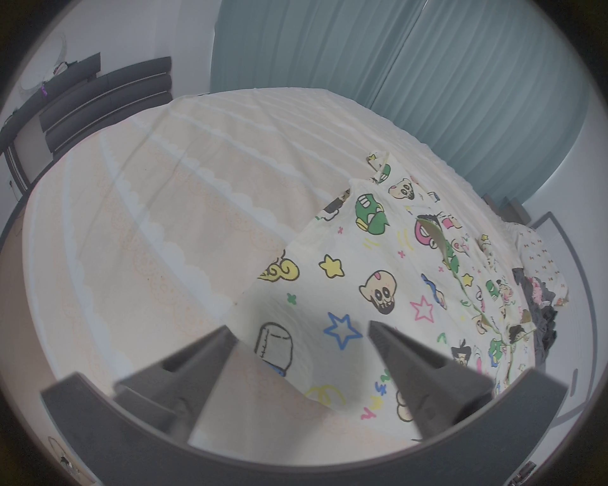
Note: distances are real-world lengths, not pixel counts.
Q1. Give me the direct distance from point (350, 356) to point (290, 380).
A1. 42 mm

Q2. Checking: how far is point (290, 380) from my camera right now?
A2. 79 mm

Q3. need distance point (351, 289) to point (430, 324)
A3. 92 mm

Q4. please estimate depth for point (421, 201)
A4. 228 mm

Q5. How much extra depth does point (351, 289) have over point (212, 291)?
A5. 27 mm

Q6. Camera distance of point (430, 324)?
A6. 120 mm

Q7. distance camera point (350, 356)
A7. 94 mm

